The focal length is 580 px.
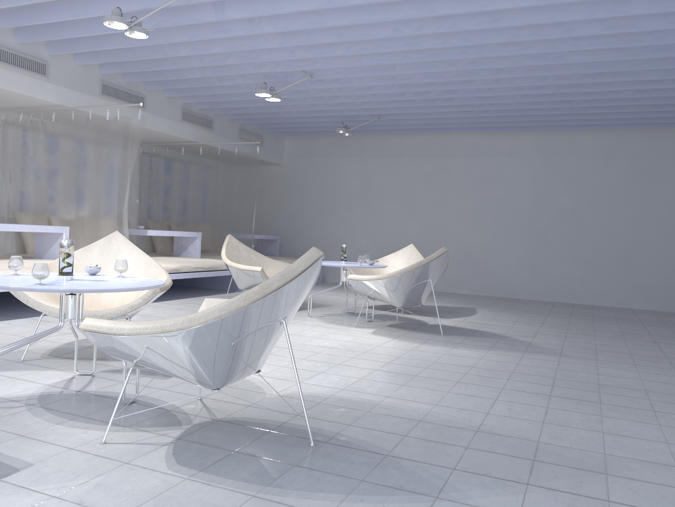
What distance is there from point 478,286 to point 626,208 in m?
2.38

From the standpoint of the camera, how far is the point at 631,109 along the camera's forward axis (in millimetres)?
6910

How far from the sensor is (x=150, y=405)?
2.62 meters

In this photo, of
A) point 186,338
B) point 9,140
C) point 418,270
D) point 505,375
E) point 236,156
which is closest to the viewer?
point 186,338

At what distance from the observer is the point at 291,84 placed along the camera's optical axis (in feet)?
20.1

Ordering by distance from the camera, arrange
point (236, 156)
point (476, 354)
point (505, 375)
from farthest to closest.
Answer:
1. point (236, 156)
2. point (476, 354)
3. point (505, 375)

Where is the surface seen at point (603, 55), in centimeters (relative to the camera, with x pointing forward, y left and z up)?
(512, -233, 173)

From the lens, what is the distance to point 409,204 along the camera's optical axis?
9535 mm

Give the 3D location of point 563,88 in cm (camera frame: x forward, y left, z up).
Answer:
(623, -241, 175)

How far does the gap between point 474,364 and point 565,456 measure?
5.30ft

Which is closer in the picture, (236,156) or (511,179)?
(236,156)

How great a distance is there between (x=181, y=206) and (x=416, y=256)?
11.4ft

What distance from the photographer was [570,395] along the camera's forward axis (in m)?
3.21

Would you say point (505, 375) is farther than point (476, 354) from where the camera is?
No

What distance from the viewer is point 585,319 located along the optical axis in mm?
6647

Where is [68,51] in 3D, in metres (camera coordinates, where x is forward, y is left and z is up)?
(5.72, 2.63, 1.97)

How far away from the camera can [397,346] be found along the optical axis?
172 inches

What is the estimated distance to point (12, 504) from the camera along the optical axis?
1649 millimetres

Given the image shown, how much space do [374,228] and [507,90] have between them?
150 inches

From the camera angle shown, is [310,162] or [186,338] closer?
[186,338]

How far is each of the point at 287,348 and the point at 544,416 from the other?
1.86 m

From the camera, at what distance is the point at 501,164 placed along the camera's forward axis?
29.4 ft

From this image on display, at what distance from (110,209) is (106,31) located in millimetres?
1674
